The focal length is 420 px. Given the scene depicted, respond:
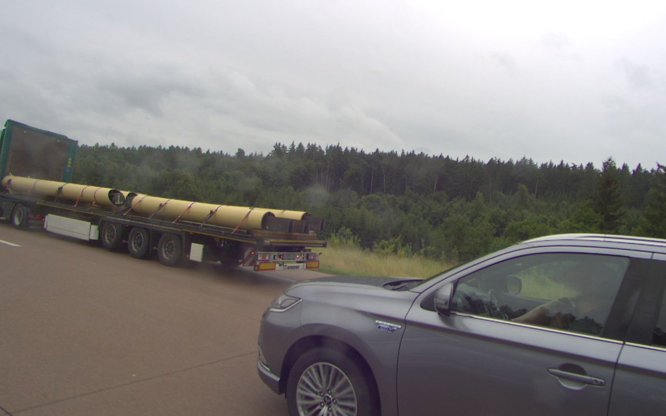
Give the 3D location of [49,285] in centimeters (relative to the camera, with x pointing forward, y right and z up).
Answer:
(696, -457, -122)

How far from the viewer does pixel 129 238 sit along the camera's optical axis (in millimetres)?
11947

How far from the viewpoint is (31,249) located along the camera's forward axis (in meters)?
10.8

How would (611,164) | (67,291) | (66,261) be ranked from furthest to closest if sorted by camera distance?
(611,164) → (66,261) → (67,291)

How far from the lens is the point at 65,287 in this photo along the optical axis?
697 centimetres

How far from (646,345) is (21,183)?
61.5 feet

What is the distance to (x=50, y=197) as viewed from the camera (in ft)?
49.5

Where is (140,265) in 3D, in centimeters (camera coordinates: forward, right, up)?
(1047, -470, -138)

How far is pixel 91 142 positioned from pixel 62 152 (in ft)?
3.77

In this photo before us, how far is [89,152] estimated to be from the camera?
1814 cm

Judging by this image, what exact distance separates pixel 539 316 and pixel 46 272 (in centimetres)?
853

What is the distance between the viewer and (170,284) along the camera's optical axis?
843cm

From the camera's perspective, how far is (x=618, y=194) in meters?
39.2

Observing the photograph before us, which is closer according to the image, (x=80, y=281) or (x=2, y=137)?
(x=80, y=281)

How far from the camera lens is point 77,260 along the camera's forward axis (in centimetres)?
1001

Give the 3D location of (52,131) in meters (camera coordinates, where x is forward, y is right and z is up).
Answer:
(17.04, -10.85, 2.82)

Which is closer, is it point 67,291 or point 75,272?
point 67,291

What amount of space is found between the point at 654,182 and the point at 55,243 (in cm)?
4203

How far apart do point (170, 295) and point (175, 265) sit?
4.15 m

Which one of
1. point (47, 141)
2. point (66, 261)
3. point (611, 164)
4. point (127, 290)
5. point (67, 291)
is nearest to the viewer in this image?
point (67, 291)

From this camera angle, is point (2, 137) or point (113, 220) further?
point (2, 137)

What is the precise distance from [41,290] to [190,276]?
11.2ft

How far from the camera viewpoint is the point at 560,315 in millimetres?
2823
